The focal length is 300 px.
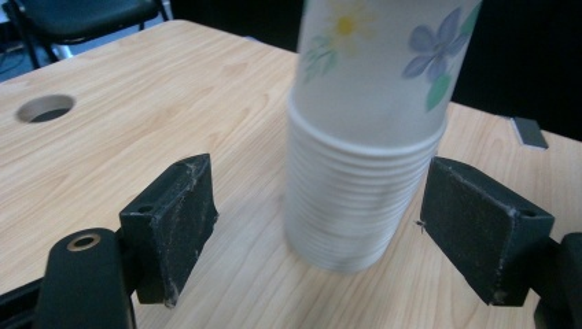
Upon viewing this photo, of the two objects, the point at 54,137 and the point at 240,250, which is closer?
the point at 240,250

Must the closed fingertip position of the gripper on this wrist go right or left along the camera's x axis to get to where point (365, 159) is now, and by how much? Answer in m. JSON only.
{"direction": "right", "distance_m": 0.020}

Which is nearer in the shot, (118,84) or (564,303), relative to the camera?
(564,303)

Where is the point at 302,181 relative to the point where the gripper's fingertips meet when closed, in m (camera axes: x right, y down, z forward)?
(-0.004, 0.002, 0.034)

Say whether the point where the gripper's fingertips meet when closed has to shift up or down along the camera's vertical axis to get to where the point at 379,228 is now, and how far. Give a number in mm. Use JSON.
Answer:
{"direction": "down", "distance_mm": 27}

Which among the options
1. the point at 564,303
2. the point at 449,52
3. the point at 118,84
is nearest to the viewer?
the point at 564,303

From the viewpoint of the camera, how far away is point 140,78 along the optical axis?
0.337 metres

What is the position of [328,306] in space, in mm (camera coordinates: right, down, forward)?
(22, 82, 170)

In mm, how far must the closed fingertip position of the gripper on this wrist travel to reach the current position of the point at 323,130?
22

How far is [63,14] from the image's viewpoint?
2.977 ft

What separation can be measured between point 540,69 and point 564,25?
0.113 meters

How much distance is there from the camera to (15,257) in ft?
0.600

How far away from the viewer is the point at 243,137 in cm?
27.2

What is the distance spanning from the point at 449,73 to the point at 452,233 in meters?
0.056

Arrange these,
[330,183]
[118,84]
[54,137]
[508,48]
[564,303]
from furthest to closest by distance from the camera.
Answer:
[508,48] > [118,84] > [54,137] > [330,183] > [564,303]

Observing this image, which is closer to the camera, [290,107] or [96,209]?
[290,107]

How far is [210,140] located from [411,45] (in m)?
0.206

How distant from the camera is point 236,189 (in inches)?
8.98

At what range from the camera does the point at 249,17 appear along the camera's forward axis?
117.1 cm

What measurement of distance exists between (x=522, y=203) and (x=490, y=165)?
8.82 inches

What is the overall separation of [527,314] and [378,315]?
0.289ft

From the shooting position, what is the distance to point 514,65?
0.852m

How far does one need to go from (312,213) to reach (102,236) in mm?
105

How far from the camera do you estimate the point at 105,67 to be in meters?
0.352

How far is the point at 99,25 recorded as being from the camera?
0.908 meters

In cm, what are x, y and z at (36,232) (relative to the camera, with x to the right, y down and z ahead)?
(-16.8, 4.5, 19.6)

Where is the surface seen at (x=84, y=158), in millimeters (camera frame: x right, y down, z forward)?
(-171, -5, 245)
